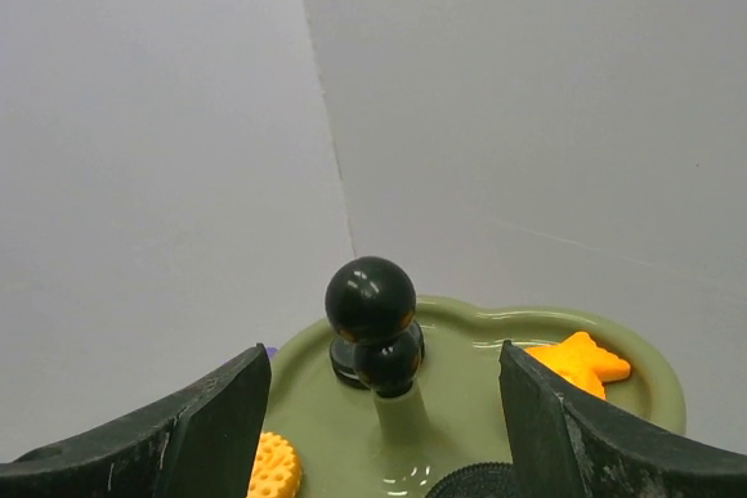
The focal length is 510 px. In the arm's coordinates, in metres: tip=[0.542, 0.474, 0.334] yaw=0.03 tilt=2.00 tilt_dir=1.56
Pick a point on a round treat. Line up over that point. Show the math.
Round treat: pixel (276, 471)
Going straight down, the gripper lands at: (400, 493)
Gap right in the picture ≈ -0.045 m
Gap up in the picture ≈ 0.010 m
Picture right, in the arm's axes = (cos(yaw), sin(yaw)) = (cos(0.03), sin(0.03)) = (1.000, 0.030)
Picture up, in the arm's axes = (-sin(yaw), cos(yaw)) = (-0.030, 1.000)
Move = gap right * picture right + gap up * picture up = -0.045 * (1.000, 0.030) + 0.010 * (-0.030, 1.000) = (-0.045, 0.009) m
Target = tip + move = (0.542, 0.474) + (-0.045, 0.009) = (0.497, 0.483) m
Length of the move = sqrt((-0.045)^2 + 0.009^2) = 0.046 m
Lined up before the move (within 0.02 m)? 0.046 >= 0.02, so no
